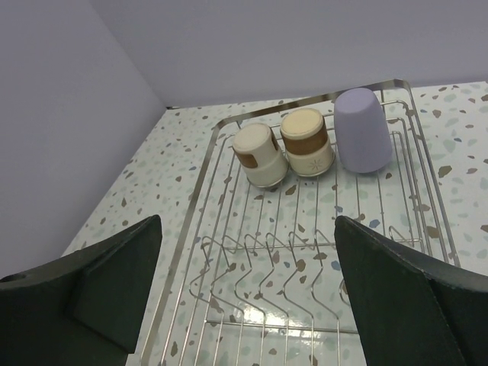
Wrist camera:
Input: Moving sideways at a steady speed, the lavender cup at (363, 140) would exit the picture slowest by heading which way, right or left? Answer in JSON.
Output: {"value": "left"}
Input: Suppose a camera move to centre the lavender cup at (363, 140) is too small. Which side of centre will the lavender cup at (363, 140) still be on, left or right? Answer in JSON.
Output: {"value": "right"}
